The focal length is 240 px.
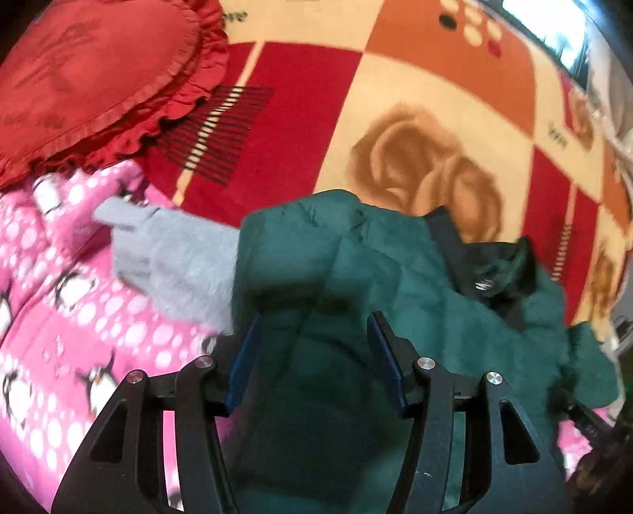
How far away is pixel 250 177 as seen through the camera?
226 mm

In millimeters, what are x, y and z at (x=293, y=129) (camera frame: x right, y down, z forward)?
(-20, -131, 222)

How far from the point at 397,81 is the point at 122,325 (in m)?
0.36

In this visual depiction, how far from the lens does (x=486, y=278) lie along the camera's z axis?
0.21m

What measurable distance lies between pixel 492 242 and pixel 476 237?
25 mm

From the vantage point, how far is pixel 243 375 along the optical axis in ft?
0.26

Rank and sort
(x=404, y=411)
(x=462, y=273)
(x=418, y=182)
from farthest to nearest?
(x=418, y=182), (x=462, y=273), (x=404, y=411)

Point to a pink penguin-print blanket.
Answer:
(59, 316)

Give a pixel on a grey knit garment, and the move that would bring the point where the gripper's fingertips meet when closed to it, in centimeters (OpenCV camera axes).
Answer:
(175,257), offset (-9.9, -3.6, 2.5)

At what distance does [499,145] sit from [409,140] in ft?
0.42

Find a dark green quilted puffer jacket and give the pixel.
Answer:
(356, 276)

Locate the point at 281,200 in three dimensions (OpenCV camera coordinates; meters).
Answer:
(-0.031, -0.057, 0.230)

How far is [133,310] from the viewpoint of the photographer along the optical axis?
16.9 cm

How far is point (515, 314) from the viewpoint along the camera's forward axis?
0.617 feet

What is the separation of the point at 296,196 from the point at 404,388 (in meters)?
0.20

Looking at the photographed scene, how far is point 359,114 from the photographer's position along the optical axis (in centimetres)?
21.5

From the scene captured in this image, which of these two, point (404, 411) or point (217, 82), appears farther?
point (217, 82)

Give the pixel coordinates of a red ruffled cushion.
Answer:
(91, 75)

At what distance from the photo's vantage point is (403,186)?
22.6 cm

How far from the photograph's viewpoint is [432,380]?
6.5 cm

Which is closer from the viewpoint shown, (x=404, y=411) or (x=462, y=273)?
(x=404, y=411)
